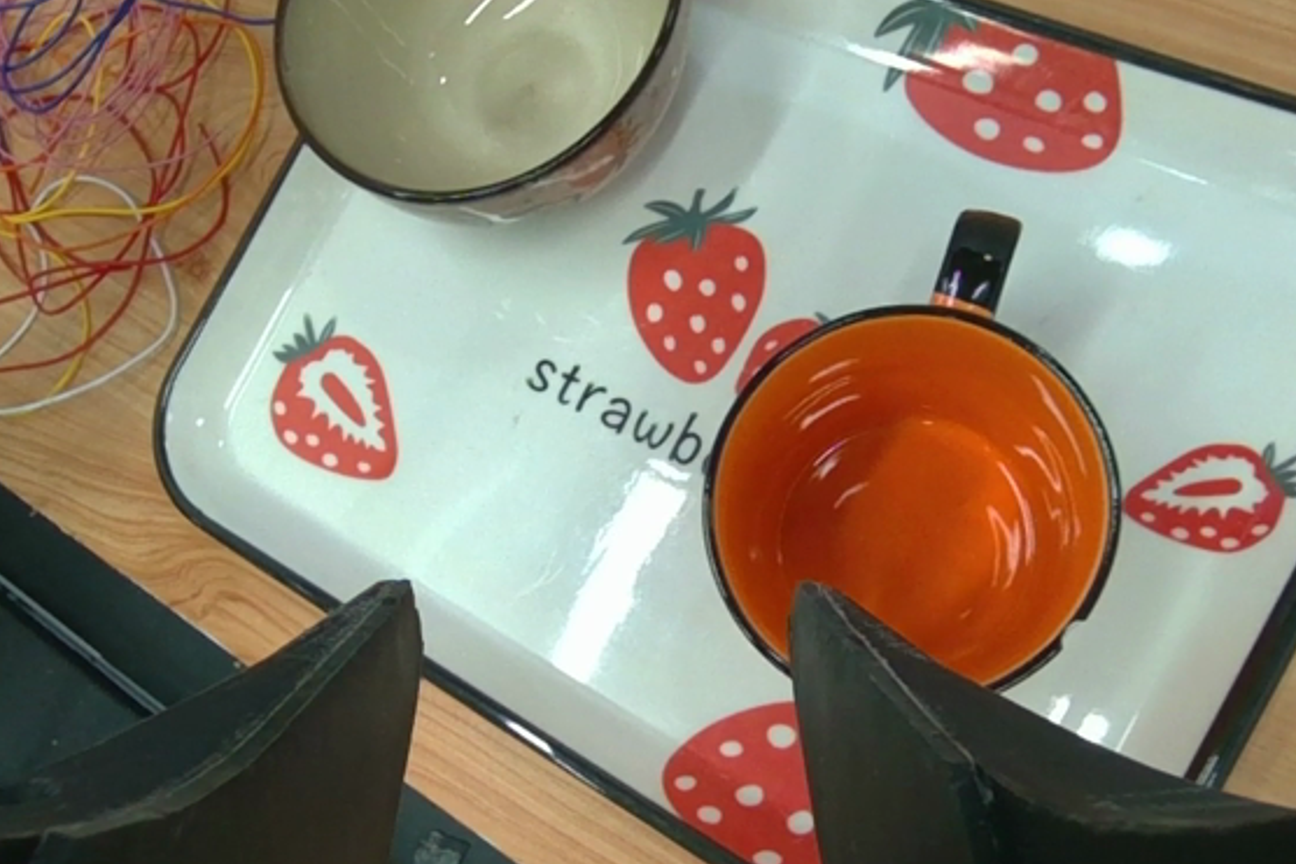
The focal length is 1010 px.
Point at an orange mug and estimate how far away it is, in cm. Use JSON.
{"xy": [910, 466], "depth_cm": 29.5}
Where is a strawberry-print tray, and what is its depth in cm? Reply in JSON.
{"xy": [448, 394], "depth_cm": 35.0}
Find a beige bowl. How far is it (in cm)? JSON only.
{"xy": [476, 59], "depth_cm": 34.8}
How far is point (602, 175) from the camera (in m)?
0.304
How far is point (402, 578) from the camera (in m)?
0.344
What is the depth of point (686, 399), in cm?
32.5
